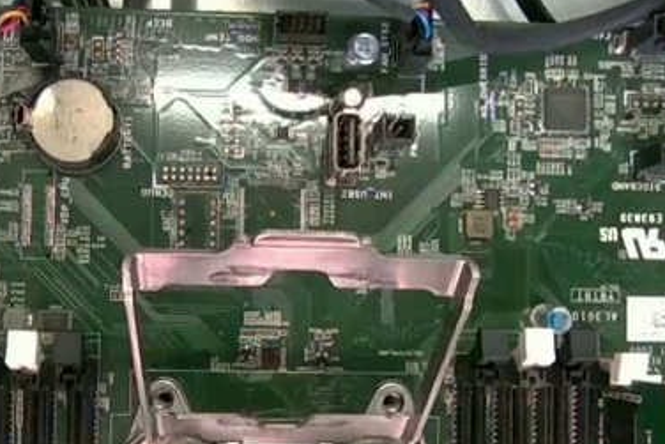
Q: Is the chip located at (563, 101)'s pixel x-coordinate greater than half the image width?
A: Yes
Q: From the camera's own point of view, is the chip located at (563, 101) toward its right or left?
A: Right
